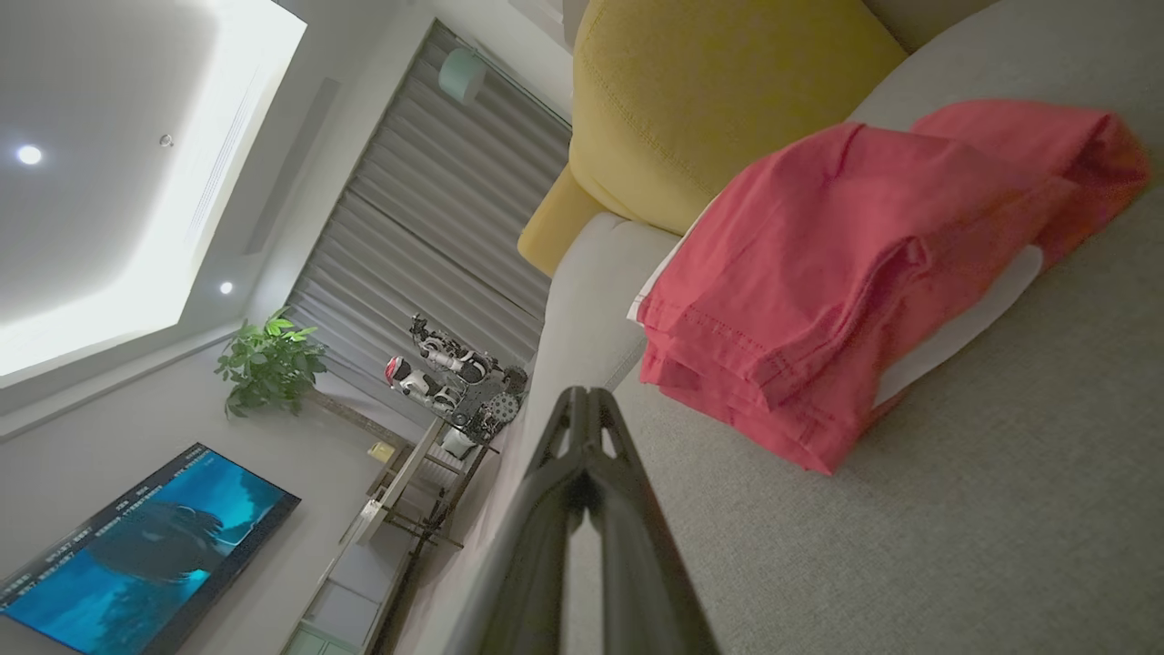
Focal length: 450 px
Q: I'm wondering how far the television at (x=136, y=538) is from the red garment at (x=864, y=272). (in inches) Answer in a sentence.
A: The segment joining the red garment at (x=864, y=272) and the television at (x=136, y=538) has a length of 123.4 in.
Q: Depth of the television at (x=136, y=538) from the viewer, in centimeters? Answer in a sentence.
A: The z-distance from the camera to the television at (x=136, y=538) is 210.7 cm.
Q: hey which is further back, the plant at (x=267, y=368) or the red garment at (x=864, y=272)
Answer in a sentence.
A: Of the two, the plant at (x=267, y=368) and the red garment at (x=864, y=272), the farther is the plant.
